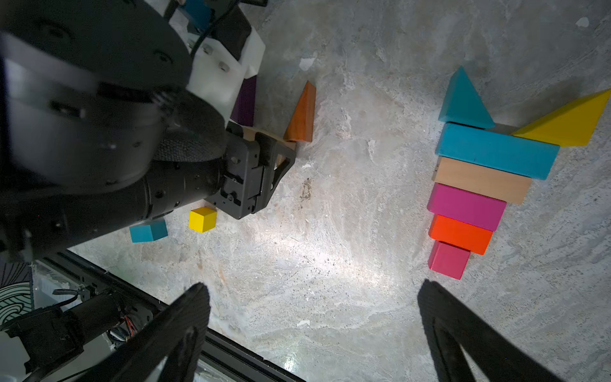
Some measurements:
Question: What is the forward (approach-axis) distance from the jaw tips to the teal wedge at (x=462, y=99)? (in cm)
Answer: 14.8 centimeters.

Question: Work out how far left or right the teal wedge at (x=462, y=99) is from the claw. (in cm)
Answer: Right 13.7 centimeters.

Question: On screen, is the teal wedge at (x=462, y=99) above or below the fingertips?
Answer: Above.

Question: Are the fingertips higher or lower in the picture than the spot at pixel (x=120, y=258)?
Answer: Lower.

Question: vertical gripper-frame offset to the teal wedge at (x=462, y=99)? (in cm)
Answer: Up 6.8 centimeters.

